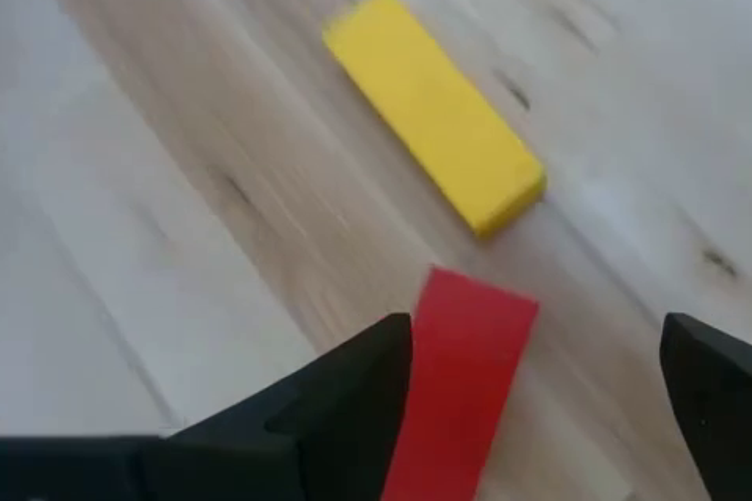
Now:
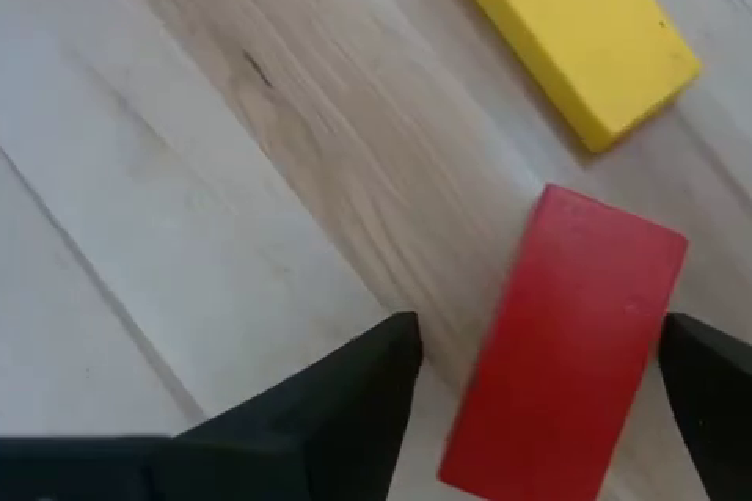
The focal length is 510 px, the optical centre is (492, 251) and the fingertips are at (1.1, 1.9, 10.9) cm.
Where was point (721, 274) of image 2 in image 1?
[593, 325]
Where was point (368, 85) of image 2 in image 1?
[313, 197]
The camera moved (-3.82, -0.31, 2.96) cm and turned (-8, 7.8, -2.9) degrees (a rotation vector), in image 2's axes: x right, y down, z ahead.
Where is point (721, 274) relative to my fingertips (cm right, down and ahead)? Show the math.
Same point in image 1: (593, 325)
Lens distortion: small
Without the rotation = (593, 325) rotated by (8, -7.8, 2.9) degrees = (520, 256)
Disparity in x = 520 - 721 = -201 px
Pixels from centre = 520 - 492 = 28 px
Depth = (focal length × move right - pixels from centre × move ahead) / disparity = (510 × (-3.82) - 28 × 2.96) / (-201) = (-1948.2 - 82.88) / (-201) = -2031.08 / (-201) = 10.1 cm
Right of the camera = (x - centre x) × depth / focal length = (721 - 492) × 10.1 / 510 = 4.5 cm
Down from the camera = (y - centre y) × depth / focal length = (274 - 251) × 10.1 / 510 = 0.5 cm
Offset = (right, down, depth) - fingertips = (4.5, 0.5, 10.1) - (1.1, 1.9, 10.9) = (3.4, -1.4, -0.8) cm
Between the fingers? maybe
